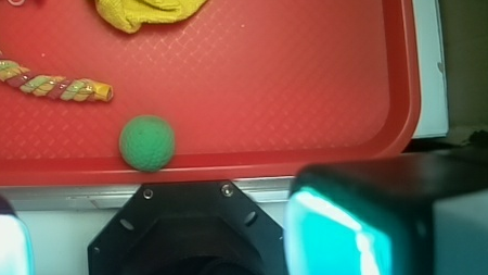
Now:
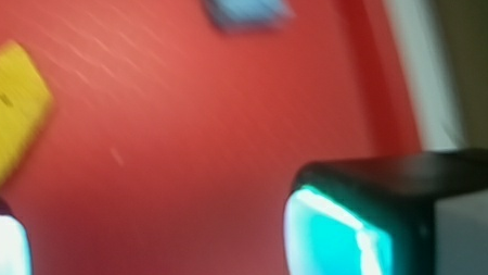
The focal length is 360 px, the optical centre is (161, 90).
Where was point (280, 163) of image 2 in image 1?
[330, 52]
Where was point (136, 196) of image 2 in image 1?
[249, 49]
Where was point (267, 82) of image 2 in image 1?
[331, 6]
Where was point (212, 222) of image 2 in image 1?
[286, 74]
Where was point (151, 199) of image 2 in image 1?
[256, 53]
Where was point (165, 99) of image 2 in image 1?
[273, 2]
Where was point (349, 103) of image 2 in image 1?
[376, 29]
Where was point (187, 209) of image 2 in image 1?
[274, 63]
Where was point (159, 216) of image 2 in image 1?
[259, 63]
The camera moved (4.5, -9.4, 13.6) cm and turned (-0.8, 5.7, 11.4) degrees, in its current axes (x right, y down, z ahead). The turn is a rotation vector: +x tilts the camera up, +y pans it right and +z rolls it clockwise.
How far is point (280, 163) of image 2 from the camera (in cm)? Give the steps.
Same point in image 1: (330, 52)
Lens distortion: small
Corrected for the turn = (330, 52) rotated by (0.8, -5.7, -11.4) degrees = (278, 21)
Shift in y = 21 − 163 = -142 px
Pixels from centre = 21 − 90 = -69 px
Depth = (focal length × move down − pixels from centre × move ahead) / shift = (360 × (-9.4) − (-69) × 13.6) / (-142) = (-3384 − (-938.4)) / (-142) = -2445.6 / (-142) = 17.2 cm
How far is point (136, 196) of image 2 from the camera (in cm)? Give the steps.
Same point in image 1: (249, 49)
Lens distortion: small
Corrected for the turn = (249, 49) rotated by (0.8, -5.7, -11.4) degrees = (202, 32)
Shift in y = 32 − 196 = -164 px
Pixels from centre = 32 − 90 = -58 px
Depth = (focal length × move down − pixels from centre × move ahead) / shift = (360 × (-9.4) − (-58) × 13.6) / (-164) = (-3384 − (-788.8)) / (-164) = -2595.2 / (-164) = 15.8 cm
